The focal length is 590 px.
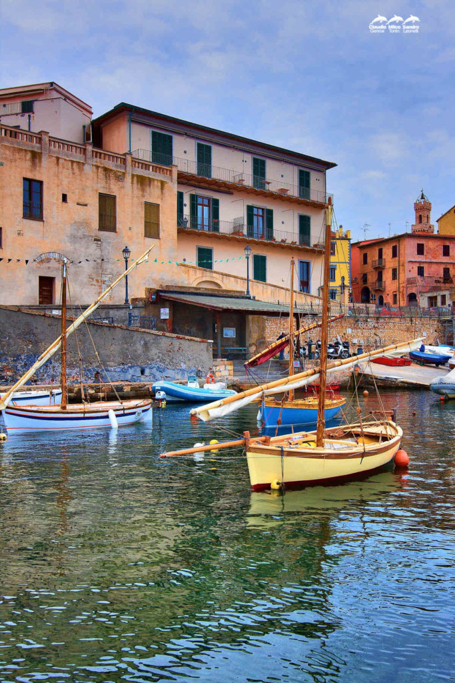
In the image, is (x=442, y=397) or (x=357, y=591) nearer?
(x=357, y=591)

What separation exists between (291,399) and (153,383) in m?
9.87

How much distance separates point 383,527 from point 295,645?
4.52 m

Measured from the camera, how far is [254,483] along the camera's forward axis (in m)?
12.8

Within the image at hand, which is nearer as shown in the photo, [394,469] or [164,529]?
[164,529]

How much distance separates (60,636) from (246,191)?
40.8 m

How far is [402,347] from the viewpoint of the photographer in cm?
1656

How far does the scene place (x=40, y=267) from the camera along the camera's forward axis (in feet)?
110

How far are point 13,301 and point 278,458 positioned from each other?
2457 cm

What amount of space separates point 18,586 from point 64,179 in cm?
2994

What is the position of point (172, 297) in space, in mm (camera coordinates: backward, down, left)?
(-35125, -2634, 3248)

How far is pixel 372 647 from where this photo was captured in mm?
6605

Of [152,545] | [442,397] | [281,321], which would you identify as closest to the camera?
[152,545]

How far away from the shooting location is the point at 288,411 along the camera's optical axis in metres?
21.7

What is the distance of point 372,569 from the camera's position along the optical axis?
343 inches

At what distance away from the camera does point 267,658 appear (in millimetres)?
6340

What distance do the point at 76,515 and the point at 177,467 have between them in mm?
4762

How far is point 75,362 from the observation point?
29.7 meters

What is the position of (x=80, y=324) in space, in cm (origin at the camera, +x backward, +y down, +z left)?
(-2973, -86, 741)

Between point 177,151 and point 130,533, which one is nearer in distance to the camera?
point 130,533

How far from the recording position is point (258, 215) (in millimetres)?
45812

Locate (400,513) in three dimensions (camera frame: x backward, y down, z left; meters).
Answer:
(-11.48, 3.33, -3.37)

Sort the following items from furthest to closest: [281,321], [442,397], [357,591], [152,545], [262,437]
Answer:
1. [281,321]
2. [442,397]
3. [262,437]
4. [152,545]
5. [357,591]
